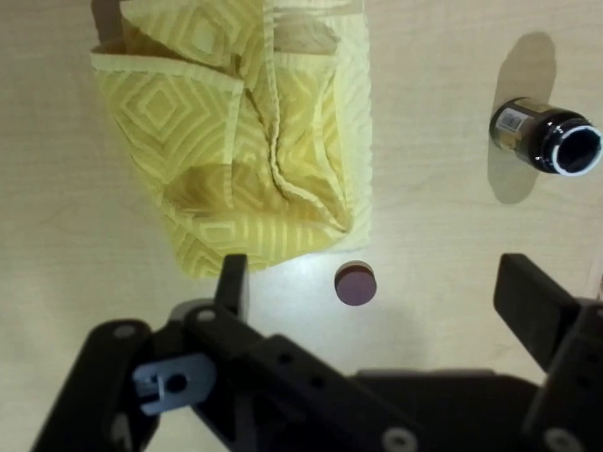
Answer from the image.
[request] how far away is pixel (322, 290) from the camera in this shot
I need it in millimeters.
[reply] 457 mm.
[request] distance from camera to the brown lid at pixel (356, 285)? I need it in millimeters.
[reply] 446 mm.
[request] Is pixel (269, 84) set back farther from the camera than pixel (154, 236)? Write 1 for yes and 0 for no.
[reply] 0
